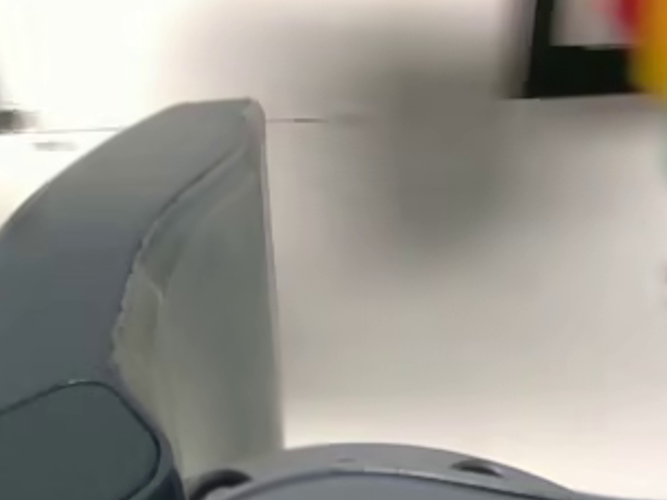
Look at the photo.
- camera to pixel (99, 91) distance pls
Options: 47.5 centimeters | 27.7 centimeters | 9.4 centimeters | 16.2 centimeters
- 27.7 centimeters
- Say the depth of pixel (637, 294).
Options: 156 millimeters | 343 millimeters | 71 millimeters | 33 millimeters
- 343 millimeters
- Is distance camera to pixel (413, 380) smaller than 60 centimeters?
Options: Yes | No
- Yes
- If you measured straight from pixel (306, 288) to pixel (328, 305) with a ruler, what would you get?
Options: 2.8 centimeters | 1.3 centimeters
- 1.3 centimeters
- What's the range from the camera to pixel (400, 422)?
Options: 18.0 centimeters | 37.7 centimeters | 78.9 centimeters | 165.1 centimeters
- 37.7 centimeters
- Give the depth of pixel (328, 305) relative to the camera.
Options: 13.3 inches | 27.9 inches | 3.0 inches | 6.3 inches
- 13.3 inches
